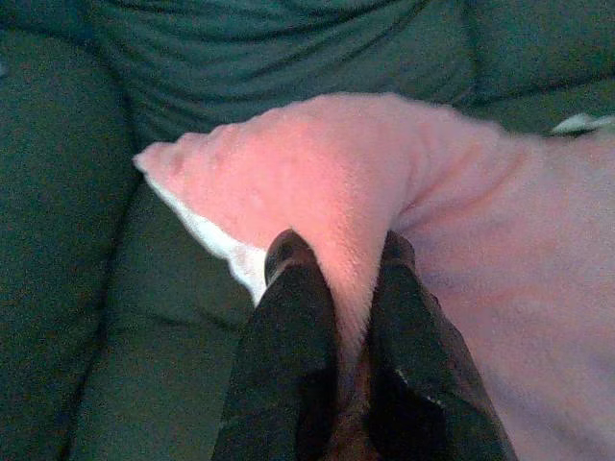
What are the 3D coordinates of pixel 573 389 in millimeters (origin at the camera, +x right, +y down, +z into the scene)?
(58, 35, 86)

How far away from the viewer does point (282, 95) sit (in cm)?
42.8

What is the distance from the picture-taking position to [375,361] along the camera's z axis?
0.062 metres

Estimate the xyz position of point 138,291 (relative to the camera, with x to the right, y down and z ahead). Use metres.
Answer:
(-0.130, 0.046, 0.293)

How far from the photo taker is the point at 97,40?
39.8 centimetres

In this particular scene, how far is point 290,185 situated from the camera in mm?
97

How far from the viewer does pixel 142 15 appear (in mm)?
377

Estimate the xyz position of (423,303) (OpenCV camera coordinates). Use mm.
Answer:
(19, 12, 65)

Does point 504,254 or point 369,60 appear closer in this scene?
point 504,254

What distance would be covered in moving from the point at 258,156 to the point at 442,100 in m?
0.449

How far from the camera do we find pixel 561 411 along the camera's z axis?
8.2cm

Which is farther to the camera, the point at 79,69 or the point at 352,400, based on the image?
the point at 79,69

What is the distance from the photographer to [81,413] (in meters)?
0.228

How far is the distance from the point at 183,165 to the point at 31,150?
0.199 m

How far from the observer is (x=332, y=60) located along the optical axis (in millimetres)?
431

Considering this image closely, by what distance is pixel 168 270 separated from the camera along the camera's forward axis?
306 mm

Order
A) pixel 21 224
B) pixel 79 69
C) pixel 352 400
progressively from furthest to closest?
pixel 79 69 > pixel 21 224 > pixel 352 400

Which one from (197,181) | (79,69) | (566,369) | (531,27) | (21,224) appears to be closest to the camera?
(566,369)

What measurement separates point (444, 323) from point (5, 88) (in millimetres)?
365

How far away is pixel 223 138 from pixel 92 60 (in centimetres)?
35.5

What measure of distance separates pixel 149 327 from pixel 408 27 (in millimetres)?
418

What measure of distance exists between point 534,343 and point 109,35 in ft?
1.472

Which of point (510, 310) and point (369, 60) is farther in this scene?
point (369, 60)
